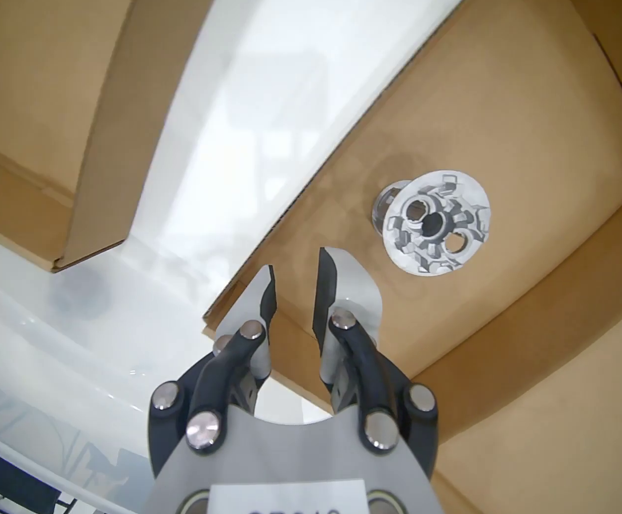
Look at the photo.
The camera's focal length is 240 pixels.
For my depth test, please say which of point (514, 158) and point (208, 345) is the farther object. point (208, 345)
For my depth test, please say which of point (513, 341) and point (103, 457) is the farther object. point (103, 457)
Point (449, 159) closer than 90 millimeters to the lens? nope
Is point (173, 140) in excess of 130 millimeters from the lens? yep
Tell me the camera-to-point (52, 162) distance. 173 millimeters
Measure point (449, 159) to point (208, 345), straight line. 271 millimeters
